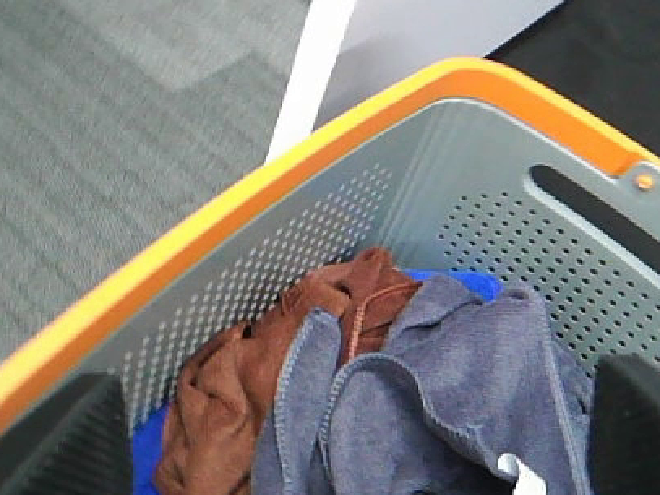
On the wrist cam picture, the rust-brown cloth at (216, 473) is away from where the fingers aim, vertically, by 182 mm down.
The along-axis distance from the fingertips to the grey perforated plastic basket at (548, 182) works out to 379 mm.
In the photo, the greyish-purple microfibre towel at (435, 427) is found to the right of the gripper.
The gripper's vertical error to the greyish-purple microfibre towel at (435, 427), expressed in its own frame, is 157 mm down.
The picture puts the rust-brown cloth at (216, 473) at a depth of 386 mm.
